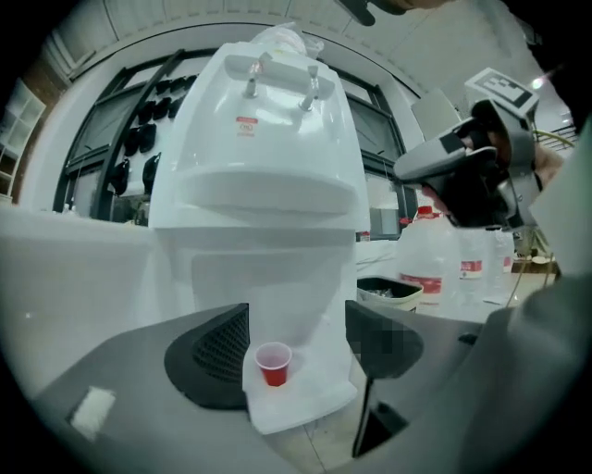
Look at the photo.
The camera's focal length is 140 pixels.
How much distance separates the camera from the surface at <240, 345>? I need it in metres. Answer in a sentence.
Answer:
The camera is separated from the surface at <240, 345> by 0.071 metres.
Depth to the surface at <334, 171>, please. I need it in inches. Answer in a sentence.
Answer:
In this image, the depth of the surface at <334, 171> is roughly 8.9 inches.
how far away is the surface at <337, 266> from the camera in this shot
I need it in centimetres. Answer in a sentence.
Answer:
The estimated depth of the surface at <337, 266> from the camera is 23.1 centimetres.
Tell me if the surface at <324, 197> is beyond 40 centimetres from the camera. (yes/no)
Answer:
no
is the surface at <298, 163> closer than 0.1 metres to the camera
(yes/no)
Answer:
no
